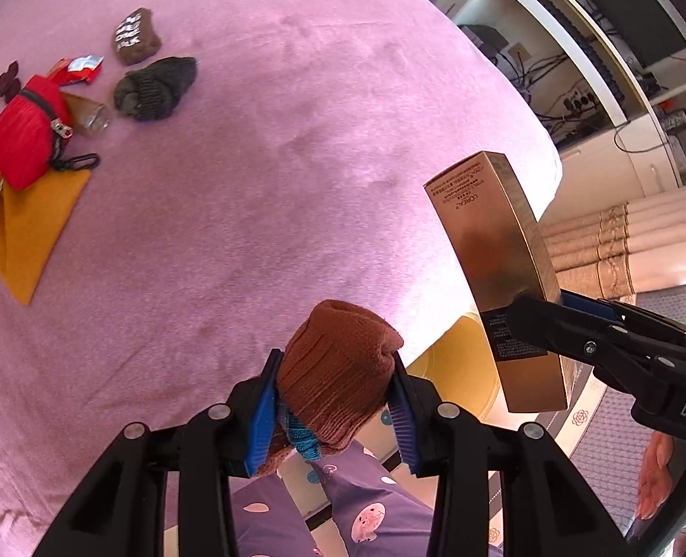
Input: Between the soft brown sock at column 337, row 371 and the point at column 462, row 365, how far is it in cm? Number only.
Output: 71.8
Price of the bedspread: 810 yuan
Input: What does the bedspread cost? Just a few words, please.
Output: 810 yuan
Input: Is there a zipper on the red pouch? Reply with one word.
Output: Yes
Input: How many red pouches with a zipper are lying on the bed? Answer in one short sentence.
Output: There is one red pouch.
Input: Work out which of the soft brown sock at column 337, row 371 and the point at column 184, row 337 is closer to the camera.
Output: soft brown sock at column 337, row 371
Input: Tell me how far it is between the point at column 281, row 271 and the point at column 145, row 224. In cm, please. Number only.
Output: 11.7
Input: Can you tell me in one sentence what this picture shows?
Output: Black grippers hold a rolled-up brown knit item and a shiny box over a bed with a pink cover, where a red pouch and other small things lie.
